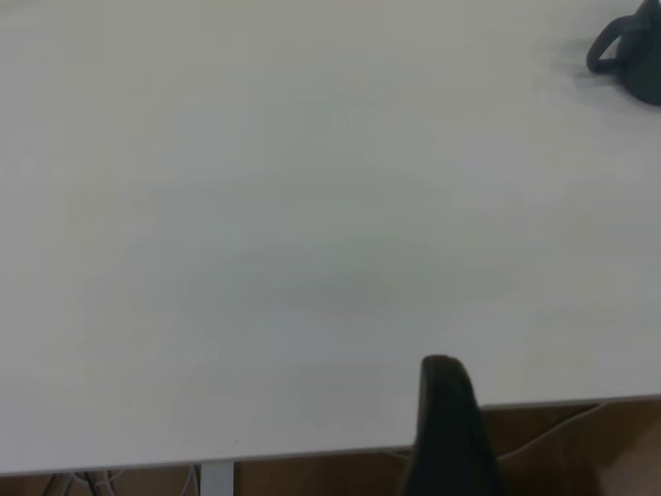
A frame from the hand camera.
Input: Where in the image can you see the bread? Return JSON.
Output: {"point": null}
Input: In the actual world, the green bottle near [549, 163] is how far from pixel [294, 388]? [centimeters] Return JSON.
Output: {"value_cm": null}
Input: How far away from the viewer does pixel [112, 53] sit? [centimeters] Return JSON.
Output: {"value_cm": 60.8}
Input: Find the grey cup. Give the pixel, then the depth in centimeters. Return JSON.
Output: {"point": [631, 60], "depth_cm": 55.3}
